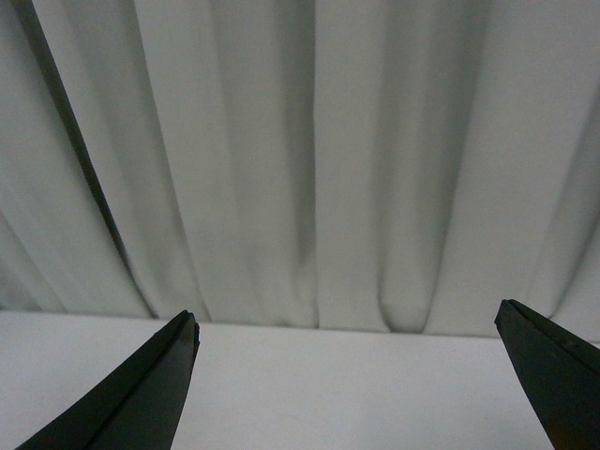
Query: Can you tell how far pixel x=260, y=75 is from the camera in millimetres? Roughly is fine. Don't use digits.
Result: Two hundred ninety-nine millimetres.
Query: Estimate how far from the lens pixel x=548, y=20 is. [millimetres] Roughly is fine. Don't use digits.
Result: Two hundred thirty-four millimetres.
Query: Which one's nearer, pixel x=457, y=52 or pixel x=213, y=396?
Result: Pixel x=457, y=52.
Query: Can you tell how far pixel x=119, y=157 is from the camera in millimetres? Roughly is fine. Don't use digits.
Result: Three hundred sixty-one millimetres.
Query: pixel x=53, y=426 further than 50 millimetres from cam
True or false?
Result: True.
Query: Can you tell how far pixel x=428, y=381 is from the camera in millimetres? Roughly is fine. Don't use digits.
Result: Four hundred ten millimetres.
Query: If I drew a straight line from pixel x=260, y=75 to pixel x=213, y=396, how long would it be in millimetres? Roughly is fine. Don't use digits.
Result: Three hundred thirty millimetres.
